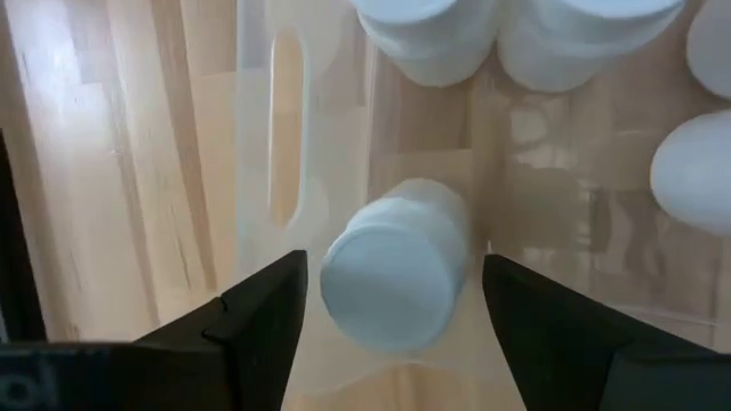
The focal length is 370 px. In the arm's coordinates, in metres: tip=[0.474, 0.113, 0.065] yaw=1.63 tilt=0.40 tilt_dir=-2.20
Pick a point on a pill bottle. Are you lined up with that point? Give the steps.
Pill bottle: pixel (393, 271)
Spot straight below the gripper: (402, 273)
Gap right in the image ≈ 0.001 m
Gap up in the image ≈ 0.005 m
Image right, in the arm's axes = (cos(yaw), sin(yaw)) = (cos(1.63), sin(1.63)) = (-0.059, 0.998)
Image up, in the arm's axes = (-sin(yaw), cos(yaw)) = (-0.998, -0.059)
Move = gap right * image right + gap up * image up = 0.001 * (-0.059, 0.998) + 0.005 * (-0.998, -0.059) = (-0.005, 0.001) m
Goal = tip + move = (0.474, 0.113) + (-0.005, 0.001) = (0.469, 0.114) m
Distance to move = sqrt((-0.005)^2 + 0.001^2) = 0.005 m
Lined up (within 0.02 m)? 0.005 < 0.02, so yes
